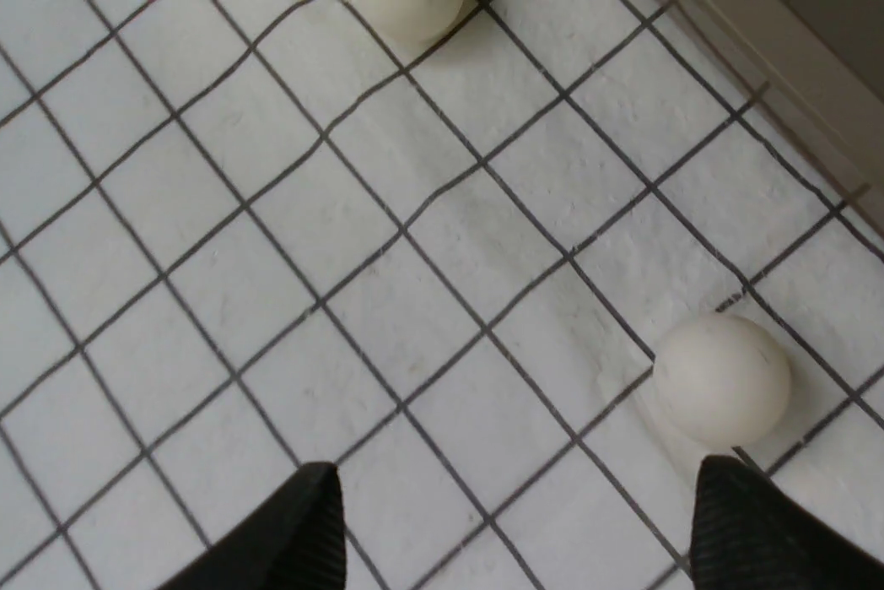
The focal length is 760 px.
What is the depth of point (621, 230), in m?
0.272
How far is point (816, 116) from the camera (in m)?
0.182
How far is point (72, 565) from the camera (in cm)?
27.2
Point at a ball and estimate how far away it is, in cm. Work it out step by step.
Location: (720, 374)
Edge pixels: (673, 328), (769, 429)
Size in the image = √((769 − 673)² + (429 − 328)²) = 139 px
Physical size ≈ 4.1 cm
Distance from the camera = focal length × physical size ÷ size in the image = 760 × 4.1 ÷ 139 = 22.4 cm
